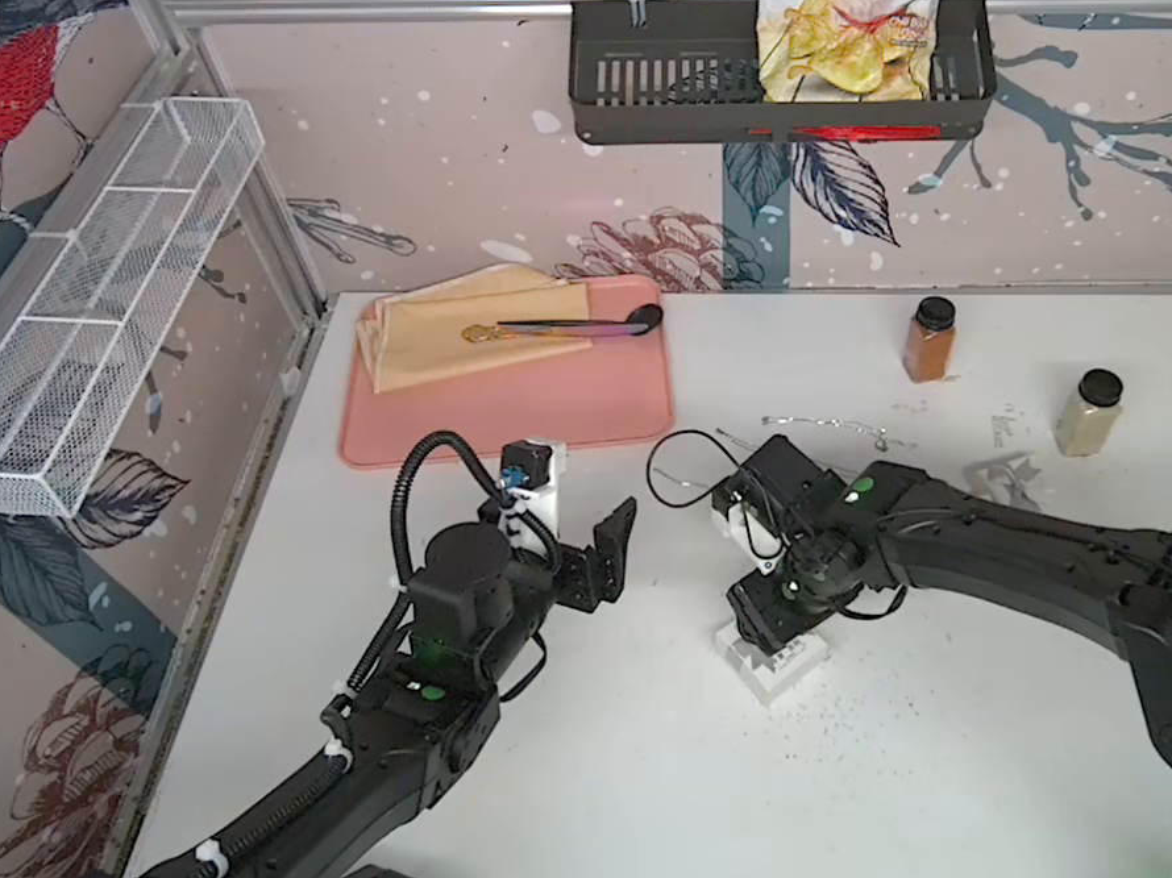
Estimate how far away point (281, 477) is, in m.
1.073
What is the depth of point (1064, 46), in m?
1.025
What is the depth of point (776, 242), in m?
1.226
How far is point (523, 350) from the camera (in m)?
1.167
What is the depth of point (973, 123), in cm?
92.7
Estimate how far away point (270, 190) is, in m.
1.125
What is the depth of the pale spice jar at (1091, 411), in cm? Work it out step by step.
Endpoints: (1074, 456), (1108, 366)
Physical size ~ 11.0 cm
Apparent size = sqrt((1108 - 1074)**2 + (456 - 366)**2) = 96 px
Focal length ~ 960 px
Distance from the camera = focal length * physical size / apparent size = 960 * 11.0 / 96 = 110.0 cm
